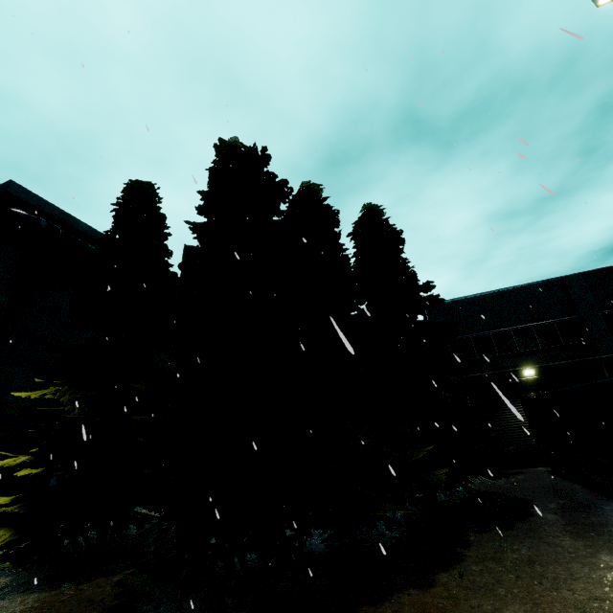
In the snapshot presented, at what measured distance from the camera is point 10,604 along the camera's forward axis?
736 cm

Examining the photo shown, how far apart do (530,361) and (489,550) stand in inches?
555

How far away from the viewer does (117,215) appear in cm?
1581

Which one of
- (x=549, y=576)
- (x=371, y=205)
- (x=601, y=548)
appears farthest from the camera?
(x=371, y=205)

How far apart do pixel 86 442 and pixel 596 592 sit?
12.6 metres

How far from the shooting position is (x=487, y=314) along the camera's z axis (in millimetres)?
19625

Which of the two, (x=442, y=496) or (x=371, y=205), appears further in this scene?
(x=371, y=205)

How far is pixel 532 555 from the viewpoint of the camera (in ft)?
22.5

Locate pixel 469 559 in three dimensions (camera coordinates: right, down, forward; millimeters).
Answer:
(3707, 5750, 6957)

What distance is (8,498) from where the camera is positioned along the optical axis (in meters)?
10.8

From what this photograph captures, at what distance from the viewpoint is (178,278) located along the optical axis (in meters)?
11.2

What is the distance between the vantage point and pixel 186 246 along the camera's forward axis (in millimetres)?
11516

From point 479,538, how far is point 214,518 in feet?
22.5

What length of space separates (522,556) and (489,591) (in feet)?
6.24

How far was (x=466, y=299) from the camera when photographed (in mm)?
20328

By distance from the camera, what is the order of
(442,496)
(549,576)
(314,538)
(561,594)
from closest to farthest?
(561,594) < (549,576) < (314,538) < (442,496)

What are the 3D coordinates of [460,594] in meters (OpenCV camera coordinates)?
(2.84, 5.33, 5.67)

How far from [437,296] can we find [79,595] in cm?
1444

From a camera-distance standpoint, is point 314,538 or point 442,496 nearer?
point 314,538

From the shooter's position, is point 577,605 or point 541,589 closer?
point 577,605

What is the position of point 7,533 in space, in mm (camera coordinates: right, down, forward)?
(-9697, 7339, 9930)

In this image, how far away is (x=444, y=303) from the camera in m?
20.7

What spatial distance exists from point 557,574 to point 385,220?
44.1 ft
